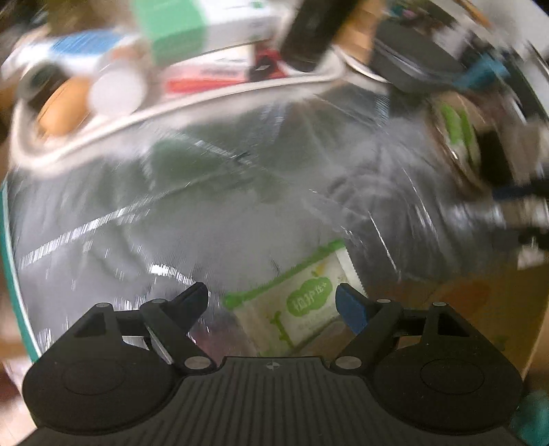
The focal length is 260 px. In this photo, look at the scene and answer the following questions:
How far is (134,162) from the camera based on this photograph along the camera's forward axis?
0.678 feet

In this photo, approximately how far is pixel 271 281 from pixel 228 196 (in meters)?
0.084

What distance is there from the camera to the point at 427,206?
0.299 metres

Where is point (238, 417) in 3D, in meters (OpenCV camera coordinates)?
(-0.007, 0.038, 0.041)

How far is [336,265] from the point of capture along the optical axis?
0.700ft

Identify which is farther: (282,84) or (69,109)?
(282,84)

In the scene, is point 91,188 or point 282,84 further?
point 282,84

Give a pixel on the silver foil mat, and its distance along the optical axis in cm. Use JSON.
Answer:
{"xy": [172, 213], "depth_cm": 20.7}

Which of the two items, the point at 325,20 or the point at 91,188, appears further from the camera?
the point at 325,20

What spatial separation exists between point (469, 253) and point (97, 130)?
0.506 m

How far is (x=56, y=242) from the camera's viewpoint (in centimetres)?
16.7

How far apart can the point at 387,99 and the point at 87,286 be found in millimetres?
451

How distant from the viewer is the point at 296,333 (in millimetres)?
187

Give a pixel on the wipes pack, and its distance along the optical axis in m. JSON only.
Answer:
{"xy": [302, 302], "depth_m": 0.194}

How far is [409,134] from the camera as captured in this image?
1.073 ft

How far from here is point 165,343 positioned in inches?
2.63

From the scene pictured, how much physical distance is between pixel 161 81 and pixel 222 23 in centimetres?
9.3

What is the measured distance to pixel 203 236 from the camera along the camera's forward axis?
0.210 m

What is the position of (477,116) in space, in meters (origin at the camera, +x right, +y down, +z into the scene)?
(0.442, -0.241, 0.374)
